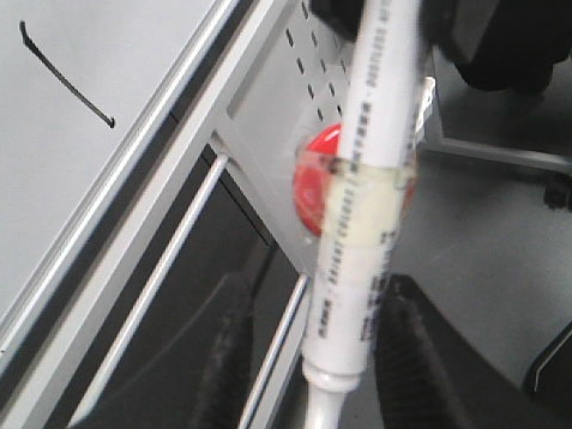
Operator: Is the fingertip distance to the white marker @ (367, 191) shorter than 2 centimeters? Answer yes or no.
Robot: no
